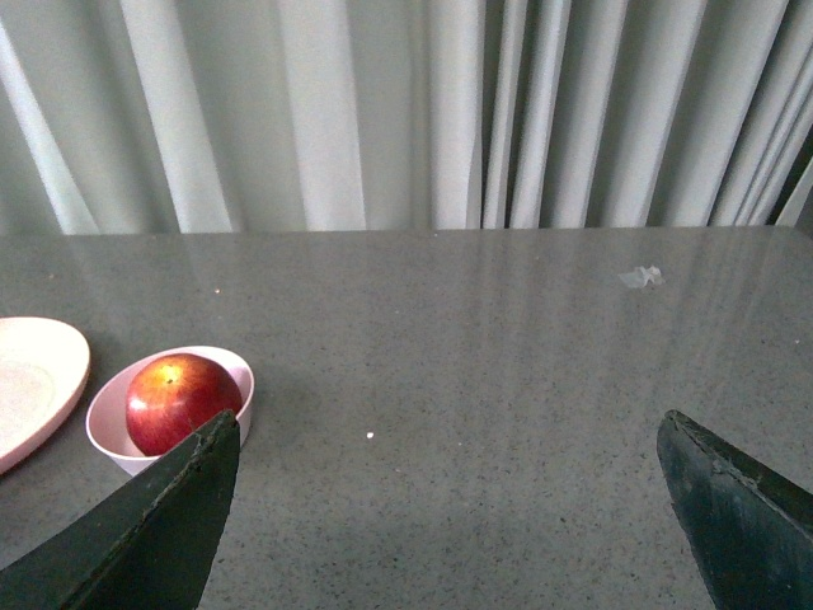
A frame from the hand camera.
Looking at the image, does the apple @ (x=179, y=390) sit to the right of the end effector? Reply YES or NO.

NO.

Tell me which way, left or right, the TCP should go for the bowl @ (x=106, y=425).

Left.

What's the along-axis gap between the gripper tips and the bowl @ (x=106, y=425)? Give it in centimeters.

Approx. 21.2 centimeters.

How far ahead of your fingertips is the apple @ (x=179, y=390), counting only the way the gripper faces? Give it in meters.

Approx. 0.193 meters.

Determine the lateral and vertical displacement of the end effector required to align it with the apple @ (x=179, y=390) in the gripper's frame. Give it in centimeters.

Left: 16.3 centimeters and down: 14.9 centimeters.

